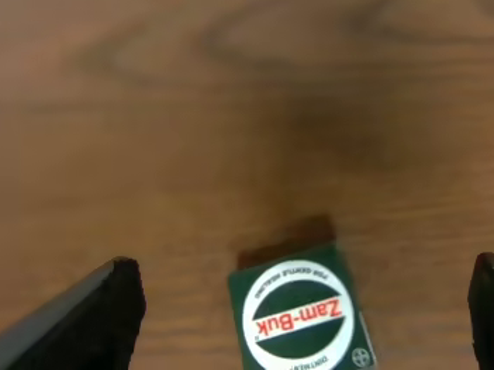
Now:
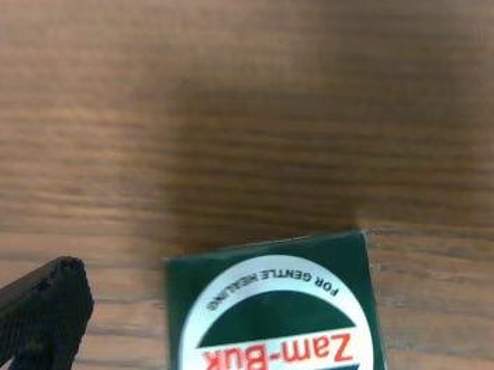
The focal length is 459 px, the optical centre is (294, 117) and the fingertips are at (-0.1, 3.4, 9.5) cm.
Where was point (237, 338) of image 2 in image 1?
[274, 311]
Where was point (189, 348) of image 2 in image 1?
[247, 321]
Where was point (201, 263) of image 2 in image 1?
[247, 273]
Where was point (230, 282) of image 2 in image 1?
[265, 280]
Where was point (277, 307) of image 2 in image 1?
[294, 290]
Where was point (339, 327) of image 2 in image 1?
[331, 296]
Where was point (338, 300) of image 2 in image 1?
[328, 281]
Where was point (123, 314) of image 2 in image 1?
[205, 320]
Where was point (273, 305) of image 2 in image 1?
[292, 289]
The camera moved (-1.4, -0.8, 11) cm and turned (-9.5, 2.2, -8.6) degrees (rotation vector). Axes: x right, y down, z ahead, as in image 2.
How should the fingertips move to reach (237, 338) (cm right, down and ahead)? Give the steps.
Match in image 1: (274, 311)
Lens distortion: small
With the camera's turn undone = (274, 311) rotated by (9.5, -2.2, 8.6) degrees = (236, 221)
Shift in y = 221 - 338 = -117 px
Pixels from centre = 221 - 117 = 104 px
Depth = (focal length * move down - pixels from centre * move ahead) / shift = (459 * (-0.8) - 104 * 11) / (-117) = (-367.2 - 1144) / (-117) = -1511.2 / (-117) = 12.9 cm
Right of the camera = (x - centre x) * depth / focal length = (237 - 294) * 12.9 / 459 = -1.6 cm
Down from the camera = (y - centre y) * depth / focal length = (338 - 117) * 12.9 / 459 = 6.2 cm
From the fingertips = (right, down, depth) - fingertips = (-1.6, 6.2, 12.9) - (-0.1, 3.4, 9.5) = (-1.5, 2.8, 3.4) cm
Between the fingers? no
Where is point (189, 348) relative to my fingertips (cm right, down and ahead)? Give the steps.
Match in image 1: (247, 321)
Lens distortion: small
With the camera's turn undone = (247, 321) rotated by (9.5, -2.2, 8.6) degrees = (209, 227)
Shift in y = 227 - 348 = -121 px
Pixels from centre = 227 - 117 = 110 px
Depth = (focal length * move down - pixels from centre * move ahead) / shift = (459 * (-0.8) - 110 * 11) / (-121) = (-367.2 - 1210) / (-121) = -1577.2 / (-121) = 13.0 cm
Right of the camera = (x - centre x) * depth / focal length = (189 - 294) * 13.0 / 459 = -3.0 cm
Down from the camera = (y - centre y) * depth / focal length = (348 - 117) * 13.0 / 459 = 6.5 cm
From the fingertips = (right, down, depth) - fingertips = (-3.0, 6.5, 13.0) - (-0.1, 3.4, 9.5) = (-2.9, 3.1, 3.5) cm
Between the fingers? no
